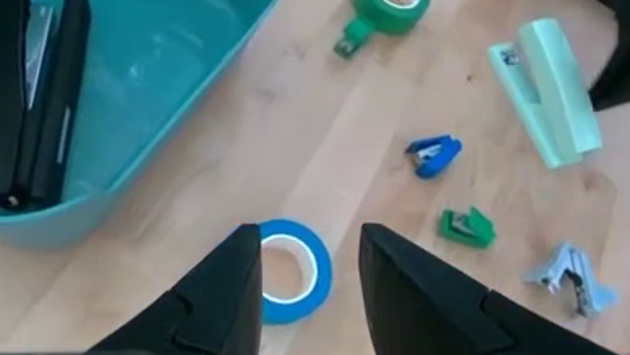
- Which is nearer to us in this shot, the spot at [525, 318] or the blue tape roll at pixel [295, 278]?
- The spot at [525, 318] is the nearer one.
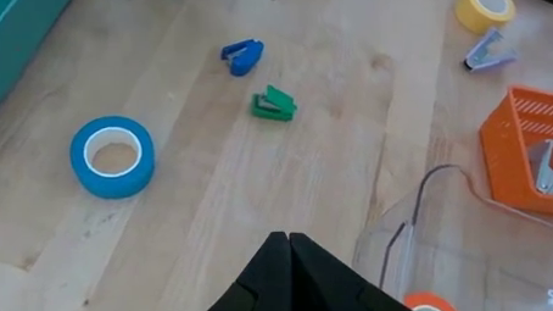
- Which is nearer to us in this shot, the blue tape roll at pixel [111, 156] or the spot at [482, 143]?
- The blue tape roll at pixel [111, 156] is the nearer one.
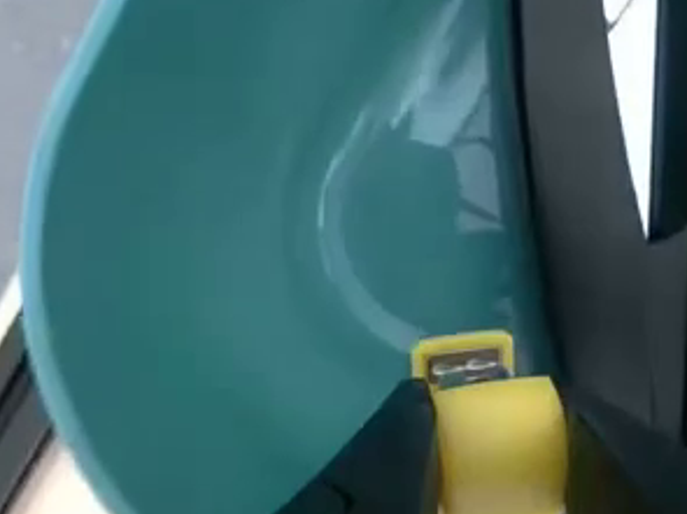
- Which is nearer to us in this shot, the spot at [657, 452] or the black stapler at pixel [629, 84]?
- The spot at [657, 452] is the nearer one.
